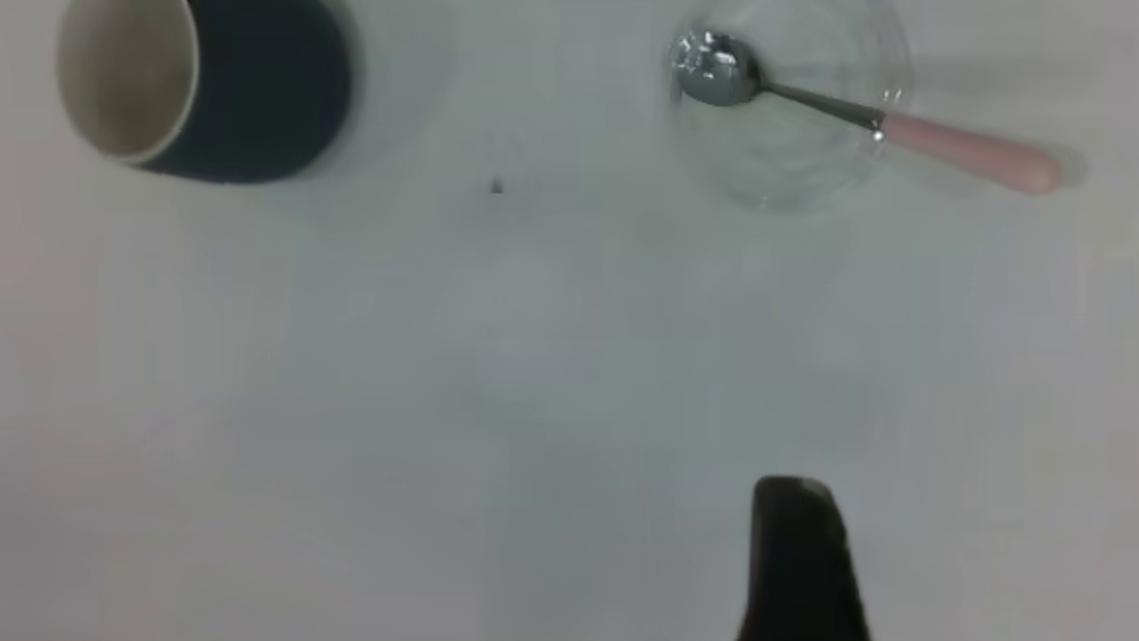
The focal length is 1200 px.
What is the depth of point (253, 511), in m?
0.556
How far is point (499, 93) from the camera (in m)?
0.484
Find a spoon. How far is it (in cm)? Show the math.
Position in the image: (718, 71)
Edge pixels: (674, 54), (1059, 183)
Size in the image = √((1059 − 674)² + (183 − 54)²) = 406 px
True size ≈ 14.4 cm
Depth = focal length × true size ÷ size in the image = 1200 × 14.4 ÷ 406 = 42.6 cm
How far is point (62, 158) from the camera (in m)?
0.605
